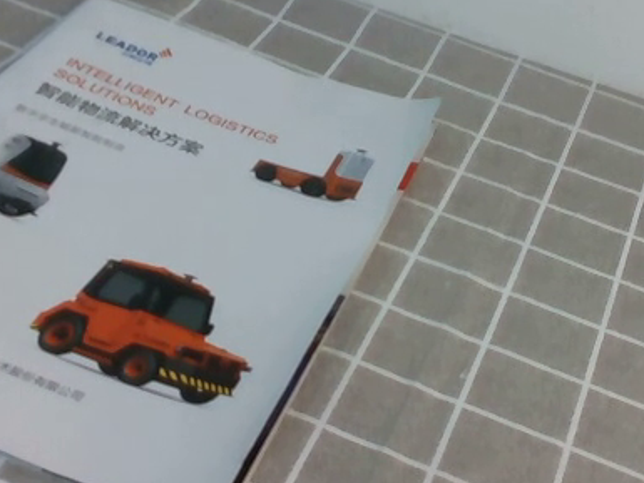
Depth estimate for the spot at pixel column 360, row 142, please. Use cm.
54.1 cm
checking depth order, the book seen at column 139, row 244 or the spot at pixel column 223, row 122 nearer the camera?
The book seen at column 139, row 244
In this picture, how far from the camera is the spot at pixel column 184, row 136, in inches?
20.4 in
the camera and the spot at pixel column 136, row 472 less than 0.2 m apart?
No
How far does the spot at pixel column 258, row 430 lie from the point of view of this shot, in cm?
39.4 cm
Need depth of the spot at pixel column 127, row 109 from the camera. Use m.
0.526 m
